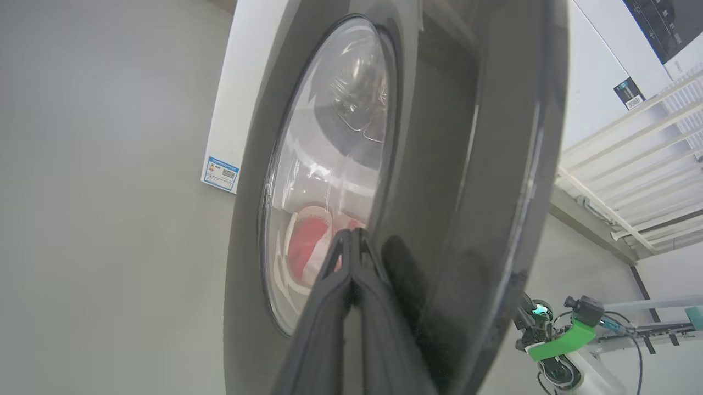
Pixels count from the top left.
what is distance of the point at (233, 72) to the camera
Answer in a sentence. Measured from the camera, the point at (233, 72) is 17.6in away.
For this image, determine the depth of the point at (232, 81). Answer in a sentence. Along the camera's viewing axis, the point at (232, 81) is 18.0in out.
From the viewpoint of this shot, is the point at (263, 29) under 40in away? Yes
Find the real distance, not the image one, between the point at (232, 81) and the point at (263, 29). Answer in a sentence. The Euclidean distance from the point at (232, 81) to the point at (263, 29) measures 4.2in.
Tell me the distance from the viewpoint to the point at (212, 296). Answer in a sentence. The distance between the camera and the point at (212, 296) comes out to 24.6in.
